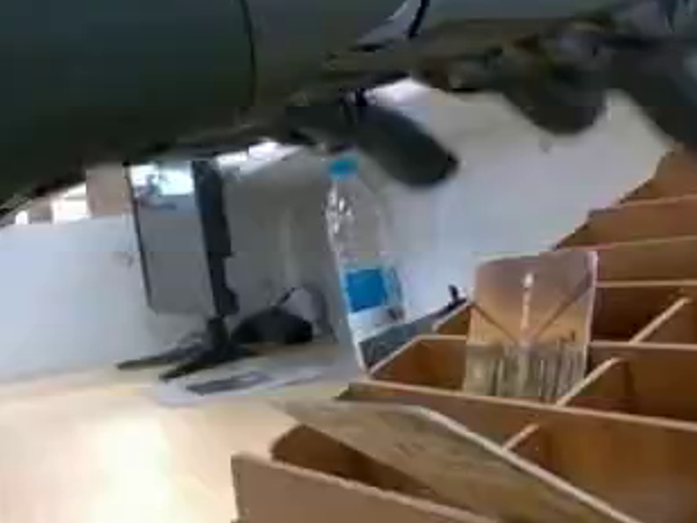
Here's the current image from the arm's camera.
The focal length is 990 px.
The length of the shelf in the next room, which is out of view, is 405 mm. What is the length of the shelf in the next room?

The shelf in the next room is 405 mm long.

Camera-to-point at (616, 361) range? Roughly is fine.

22 cm

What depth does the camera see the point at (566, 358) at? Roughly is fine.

23 cm

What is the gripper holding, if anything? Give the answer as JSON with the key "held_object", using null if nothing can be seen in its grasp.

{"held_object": null}

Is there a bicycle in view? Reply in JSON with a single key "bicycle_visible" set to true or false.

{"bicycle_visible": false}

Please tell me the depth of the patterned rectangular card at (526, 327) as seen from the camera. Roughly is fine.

25 cm

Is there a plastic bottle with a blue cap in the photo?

Yes, there is a clear plastic bottle with a blue cap.

